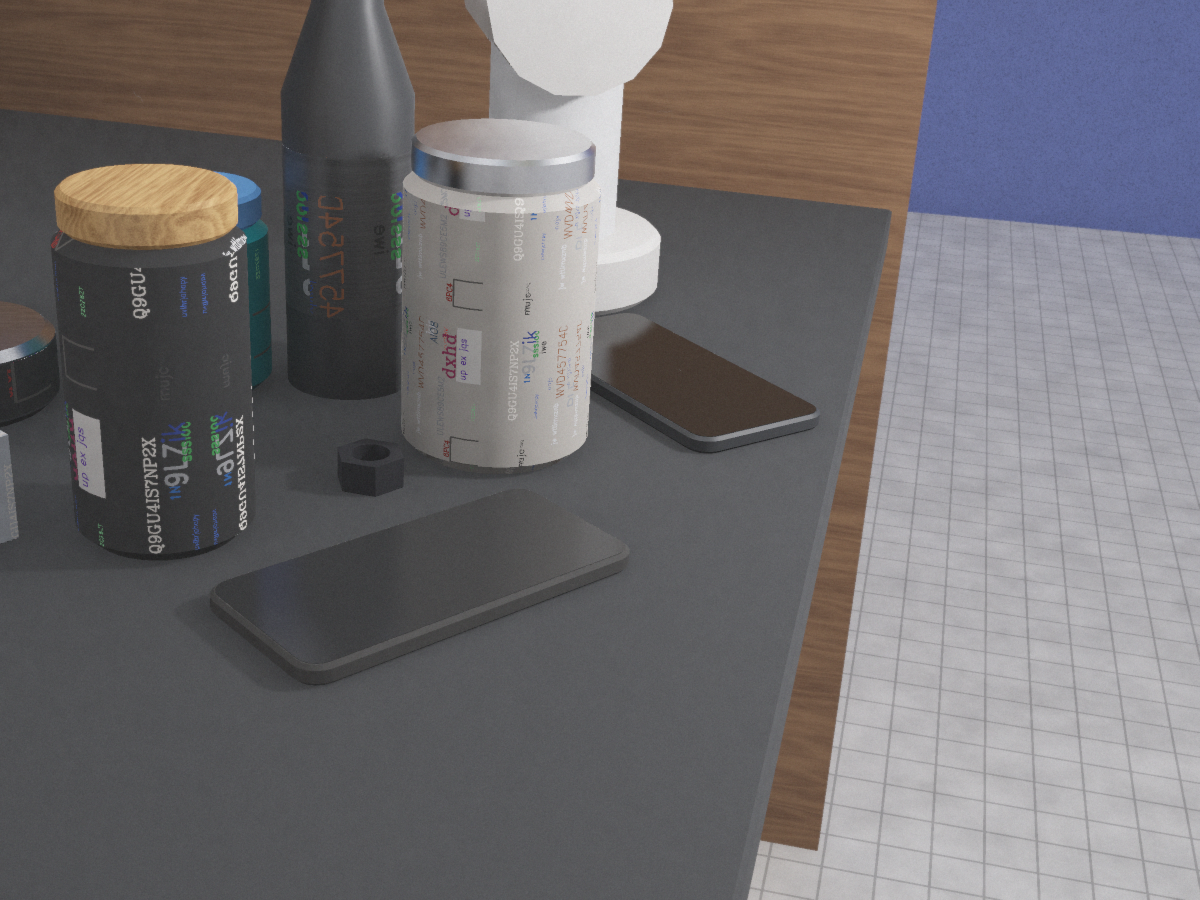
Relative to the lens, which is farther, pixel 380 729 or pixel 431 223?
pixel 431 223

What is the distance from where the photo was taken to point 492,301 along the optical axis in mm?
641

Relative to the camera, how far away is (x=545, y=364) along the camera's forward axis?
2.162ft

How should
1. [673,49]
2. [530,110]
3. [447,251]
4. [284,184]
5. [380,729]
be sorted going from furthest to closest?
[673,49]
[530,110]
[284,184]
[447,251]
[380,729]

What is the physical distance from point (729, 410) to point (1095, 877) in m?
0.86

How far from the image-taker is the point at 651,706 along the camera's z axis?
0.52 metres

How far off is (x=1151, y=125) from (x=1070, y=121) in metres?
0.16

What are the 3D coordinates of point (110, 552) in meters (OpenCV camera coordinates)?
(-0.185, 0.039, 0.597)

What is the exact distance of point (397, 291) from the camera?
2.414ft

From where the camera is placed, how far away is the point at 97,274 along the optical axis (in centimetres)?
54.2

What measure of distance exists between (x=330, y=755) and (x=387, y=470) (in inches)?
7.31

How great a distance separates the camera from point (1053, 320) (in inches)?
110.27

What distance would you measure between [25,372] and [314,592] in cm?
21.5

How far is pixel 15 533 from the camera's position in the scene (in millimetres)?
601

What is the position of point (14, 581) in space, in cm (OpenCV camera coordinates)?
(-21.2, 4.8, 57.3)

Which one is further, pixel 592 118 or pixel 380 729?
pixel 592 118

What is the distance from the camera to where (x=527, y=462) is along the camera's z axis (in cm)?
67.4
